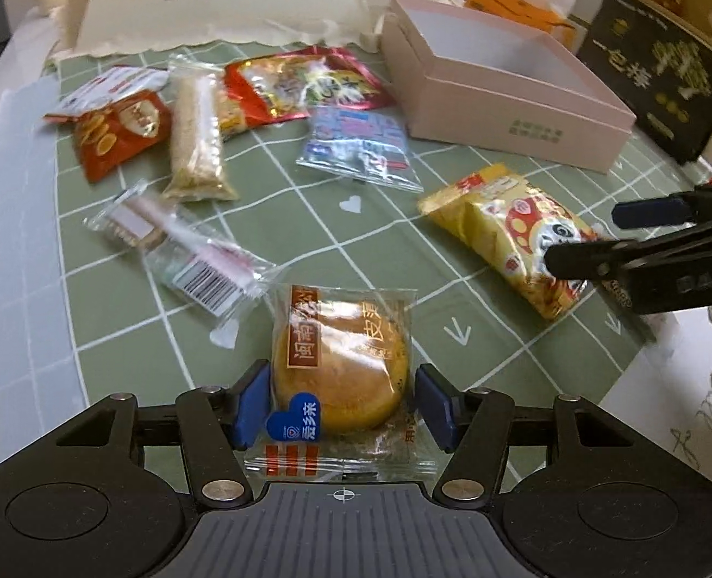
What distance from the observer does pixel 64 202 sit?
0.207 metres

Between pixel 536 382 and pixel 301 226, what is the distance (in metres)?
0.146

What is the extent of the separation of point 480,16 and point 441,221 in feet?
1.018

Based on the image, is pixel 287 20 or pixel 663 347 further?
pixel 287 20

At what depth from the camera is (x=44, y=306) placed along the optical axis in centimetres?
16.4

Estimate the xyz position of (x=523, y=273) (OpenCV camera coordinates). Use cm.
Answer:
(8.6, -0.7, 19.5)

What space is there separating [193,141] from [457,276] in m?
0.169

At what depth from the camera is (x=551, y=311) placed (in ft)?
0.632

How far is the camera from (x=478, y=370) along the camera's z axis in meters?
0.179

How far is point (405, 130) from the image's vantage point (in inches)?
11.42

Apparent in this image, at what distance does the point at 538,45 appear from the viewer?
1.255 ft

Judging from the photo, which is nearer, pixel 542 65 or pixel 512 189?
pixel 512 189

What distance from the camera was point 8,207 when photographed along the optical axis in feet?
0.647

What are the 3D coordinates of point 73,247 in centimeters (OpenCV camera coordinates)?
(-15.9, -2.2, 18.8)

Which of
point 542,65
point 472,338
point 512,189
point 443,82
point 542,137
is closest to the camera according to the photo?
point 472,338

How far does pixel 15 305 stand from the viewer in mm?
160

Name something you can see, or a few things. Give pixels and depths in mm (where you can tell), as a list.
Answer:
- wrapped round cake (341, 372): 135 mm
- blue packet (357, 144): 247 mm
- bench (395, 263): 211 mm
- long clear packet (197, 144)
- open pink box (499, 100): 253 mm
- yellow snack bag (510, 236): 201 mm

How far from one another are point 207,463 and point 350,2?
0.471m
